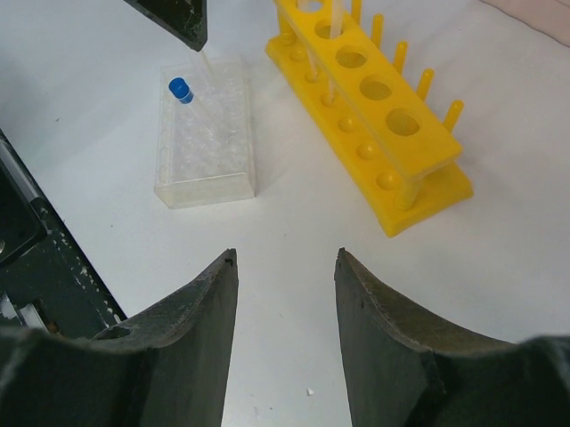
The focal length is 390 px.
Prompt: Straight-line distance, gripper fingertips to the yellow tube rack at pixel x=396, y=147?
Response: Close to 11.9 cm.

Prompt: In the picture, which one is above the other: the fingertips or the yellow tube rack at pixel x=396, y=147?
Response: The yellow tube rack at pixel x=396, y=147 appears above the fingertips in the picture.

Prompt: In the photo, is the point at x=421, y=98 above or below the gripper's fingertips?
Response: In the photo, the point at x=421, y=98 is above the gripper's fingertips.

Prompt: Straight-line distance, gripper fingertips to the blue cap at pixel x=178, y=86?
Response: Close to 18.0 cm.

